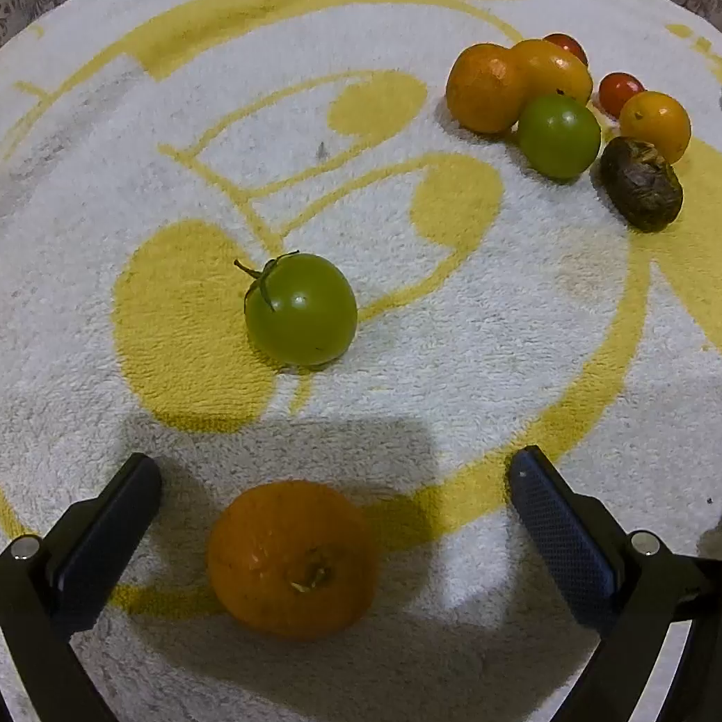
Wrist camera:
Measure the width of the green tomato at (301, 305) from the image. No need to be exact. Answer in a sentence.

I'd estimate 3cm.

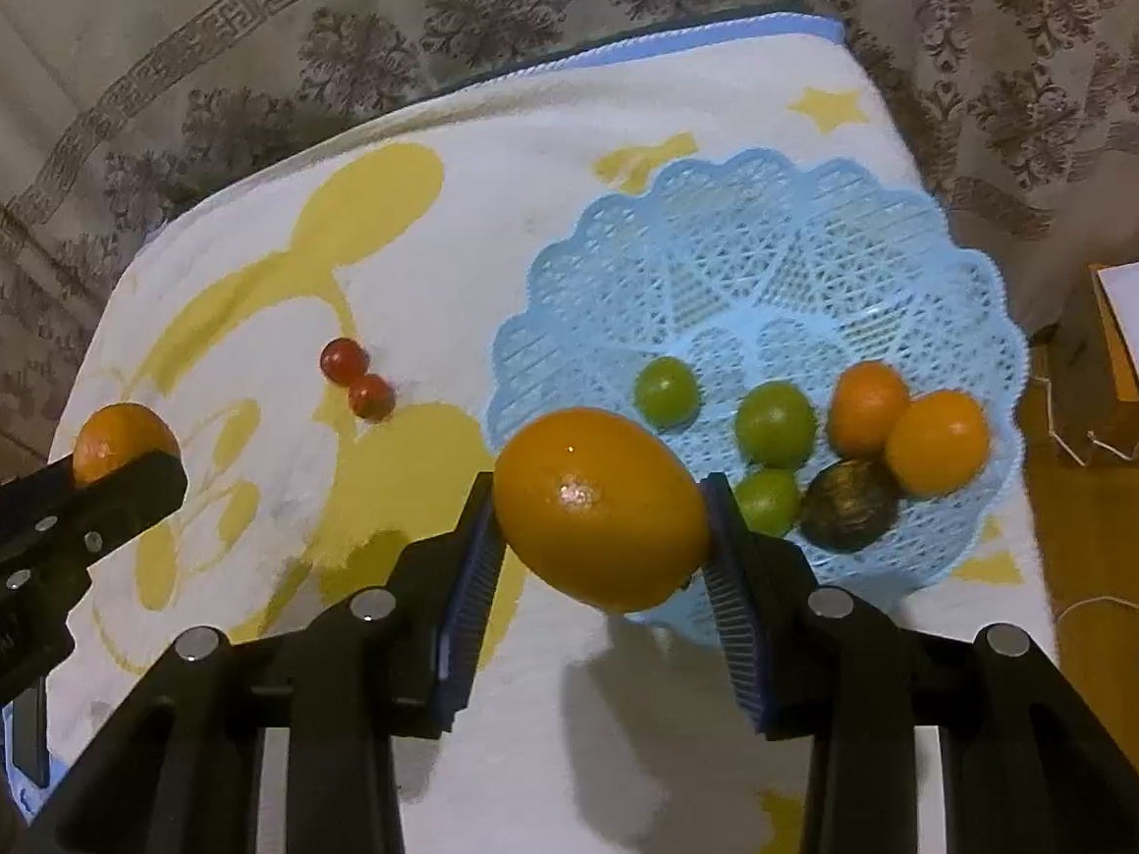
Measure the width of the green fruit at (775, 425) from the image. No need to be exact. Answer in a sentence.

I'd estimate 3cm.

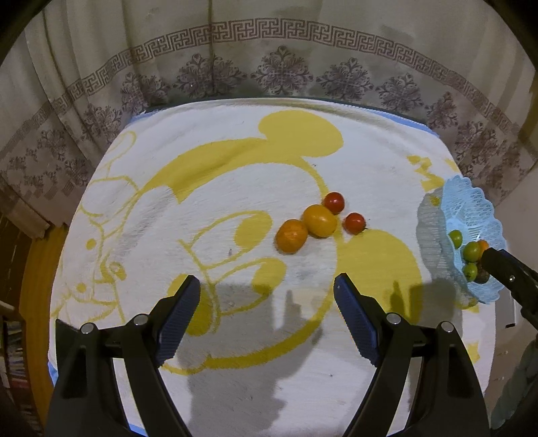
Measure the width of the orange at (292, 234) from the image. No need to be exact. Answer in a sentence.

I'd estimate 3cm.

